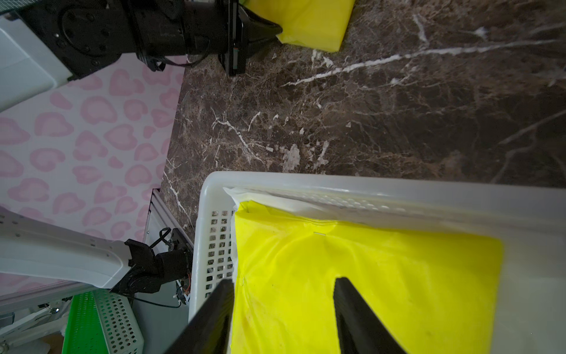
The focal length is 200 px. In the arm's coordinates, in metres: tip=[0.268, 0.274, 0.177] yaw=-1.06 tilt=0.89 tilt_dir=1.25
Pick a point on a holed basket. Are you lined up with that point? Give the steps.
Holed basket: pixel (368, 185)
Going straight down, the gripper lands at: (353, 256)
Gap right in the image ≈ 0.025 m
Gap up in the image ≈ 0.051 m
Image right, in the arm's axes = (cos(yaw), sin(yaw)) = (cos(-1.06), sin(-1.06)) = (0.489, -0.872)
Image up, in the arm's axes = (-sin(yaw), cos(yaw)) = (0.872, 0.489)
Move = gap right · image right + gap up · image up = 0.025 · (0.489, -0.872) + 0.051 · (0.872, 0.489) = (0.057, 0.003) m
Goal = tip + move = (0.268, 0.274) + (0.057, 0.003) = (0.325, 0.277) m
Distance to move = √(0.057² + 0.003²) = 0.057 m
Lined up (within 0.02 m)? 0.057 ≥ 0.02, so no
